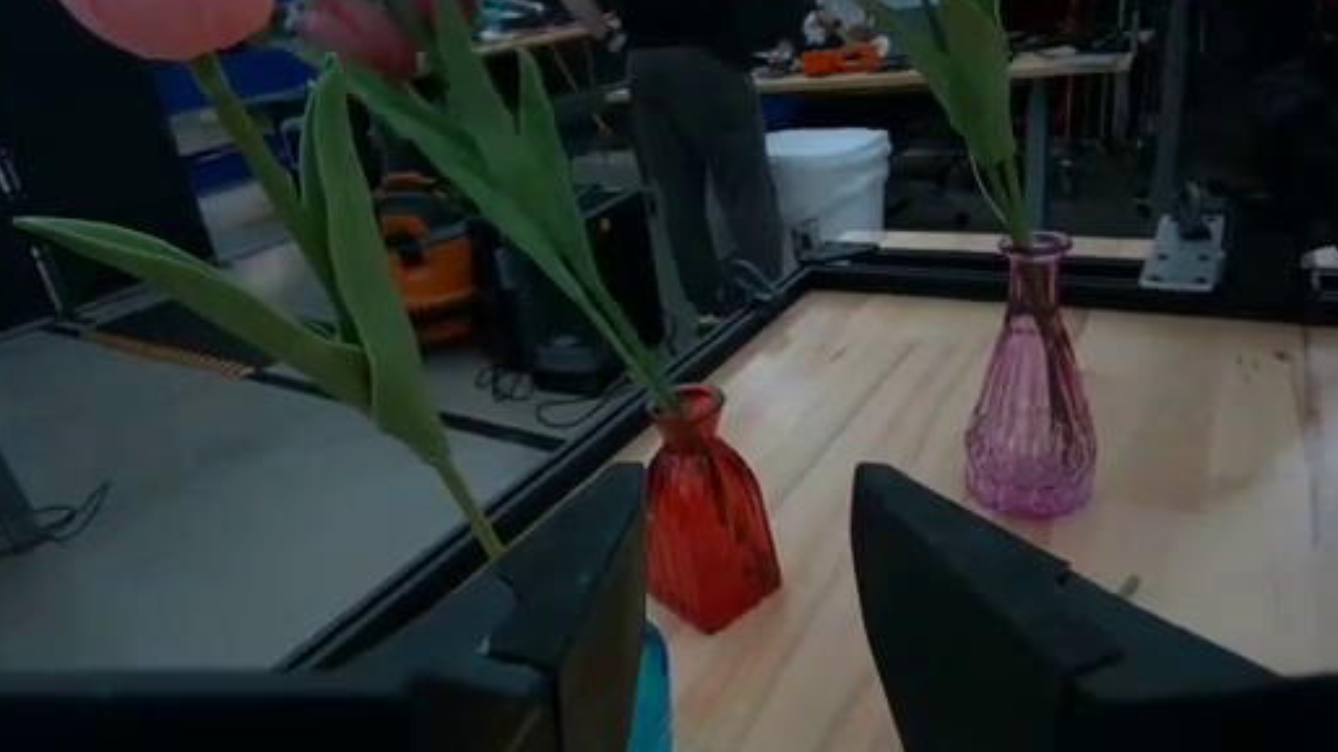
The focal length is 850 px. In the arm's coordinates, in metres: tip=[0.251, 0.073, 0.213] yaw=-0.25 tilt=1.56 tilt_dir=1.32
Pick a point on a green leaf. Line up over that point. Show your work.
Green leaf: pixel (139, 253)
Spot straight below the gripper: below the image
Gap right in the image ≈ -0.117 m
Gap up in the image ≈ 0.067 m
Image right, in the arm's axes = (cos(yaw), sin(yaw)) = (cos(-0.25), sin(-0.25)) = (0.969, -0.247)
Image up, in the arm's axes = (-sin(yaw), cos(yaw)) = (0.247, 0.969)
Move = gap right × image right + gap up × image up = -0.117 × (0.969, -0.247) + 0.067 × (0.247, 0.969) = (-0.097, 0.094) m
Goal = tip + move = (0.251, 0.073) + (-0.097, 0.094) = (0.154, 0.167) m
Distance to move = √((-0.097)² + 0.094²) = 0.135 m
Lined up before moving (within 0.02 m)? 0.135 ≥ 0.02, so no
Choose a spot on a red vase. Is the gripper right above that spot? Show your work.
Red vase: pixel (711, 552)
Spot straight below the gripper: below the image
Gap right in the image ≈ -0.014 m
Gap up in the image ≈ 0.246 m
Image right, in the arm's axes = (cos(yaw), sin(yaw)) = (cos(-0.25), sin(-0.25)) = (0.969, -0.247)
Image up, in the arm's axes = (-sin(yaw), cos(yaw)) = (0.247, 0.969)
Move = gap right × image right + gap up × image up = -0.014 × (0.969, -0.247) + 0.246 × (0.247, 0.969) = (0.047, 0.242) m
Goal = tip + move = (0.251, 0.073) + (0.047, 0.242) = (0.298, 0.315) m
Distance to move = √(0.047² + 0.242²) = 0.247 m
Lined up (within 0.02 m)? 0.247 ≥ 0.02, so no
